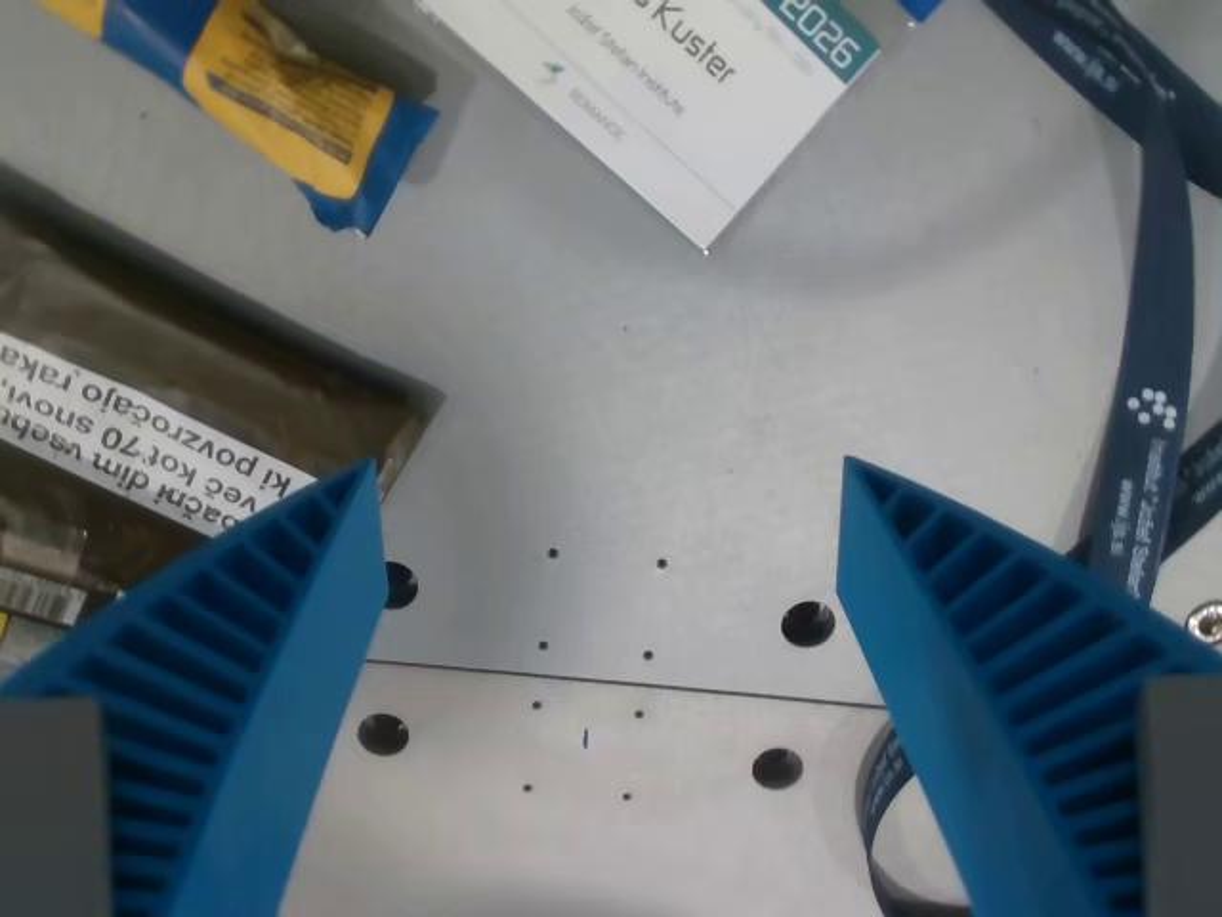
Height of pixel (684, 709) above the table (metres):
0.000
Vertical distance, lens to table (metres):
0.331
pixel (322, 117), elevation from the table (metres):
0.030
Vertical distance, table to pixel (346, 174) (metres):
0.030
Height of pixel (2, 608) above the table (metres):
0.024
